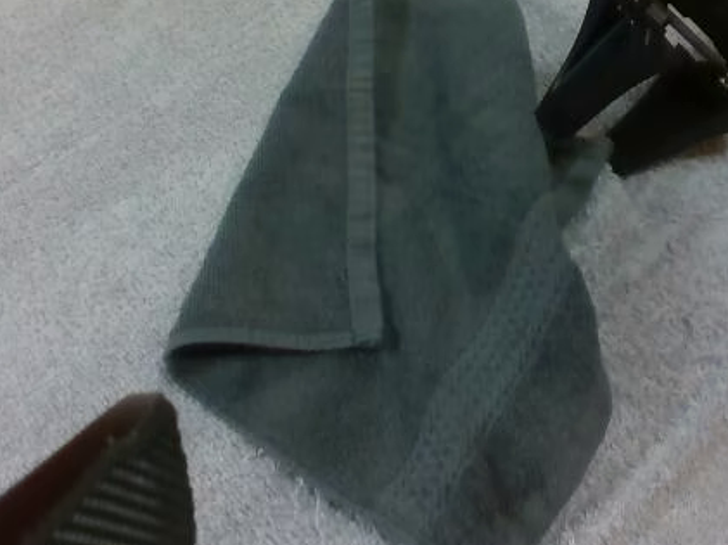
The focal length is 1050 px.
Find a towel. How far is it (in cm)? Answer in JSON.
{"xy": [388, 322], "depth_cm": 45.2}
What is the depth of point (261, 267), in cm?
46.3
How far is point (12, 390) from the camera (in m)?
0.431
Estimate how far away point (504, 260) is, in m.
0.464
